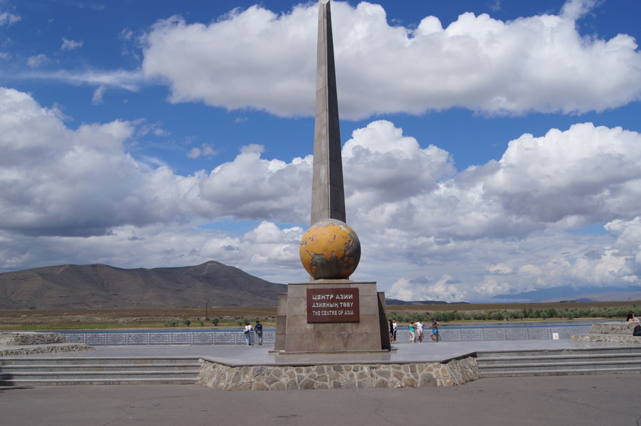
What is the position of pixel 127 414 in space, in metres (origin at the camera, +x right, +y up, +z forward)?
(-3.69, -3.84, 10.64)

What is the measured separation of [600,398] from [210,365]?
9292 millimetres

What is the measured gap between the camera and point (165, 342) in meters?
26.5

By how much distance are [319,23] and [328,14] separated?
56 cm

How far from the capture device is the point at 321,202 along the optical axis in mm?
23516

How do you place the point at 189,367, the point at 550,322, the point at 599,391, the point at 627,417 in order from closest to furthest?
1. the point at 627,417
2. the point at 599,391
3. the point at 189,367
4. the point at 550,322

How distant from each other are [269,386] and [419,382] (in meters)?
3.57

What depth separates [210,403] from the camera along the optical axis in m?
11.6

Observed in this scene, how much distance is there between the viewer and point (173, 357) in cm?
1572

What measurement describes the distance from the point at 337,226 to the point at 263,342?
13506mm

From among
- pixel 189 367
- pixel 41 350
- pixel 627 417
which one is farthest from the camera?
pixel 41 350

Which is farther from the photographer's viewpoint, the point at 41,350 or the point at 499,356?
the point at 41,350

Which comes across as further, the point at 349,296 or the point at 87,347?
the point at 87,347

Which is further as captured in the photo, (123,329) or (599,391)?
(123,329)

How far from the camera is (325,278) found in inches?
679

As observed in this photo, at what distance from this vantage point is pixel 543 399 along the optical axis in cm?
1141

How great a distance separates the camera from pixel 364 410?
34.5 ft

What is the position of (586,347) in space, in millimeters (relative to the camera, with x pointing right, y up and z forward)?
(7801, -3956, 16375)

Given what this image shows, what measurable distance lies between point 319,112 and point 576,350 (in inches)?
550

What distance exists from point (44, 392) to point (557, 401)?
12.0 m

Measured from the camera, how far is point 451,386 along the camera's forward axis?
13.2 m

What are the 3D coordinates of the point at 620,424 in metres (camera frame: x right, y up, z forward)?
(4.81, -3.40, 8.96)

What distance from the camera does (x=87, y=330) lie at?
55.0 metres
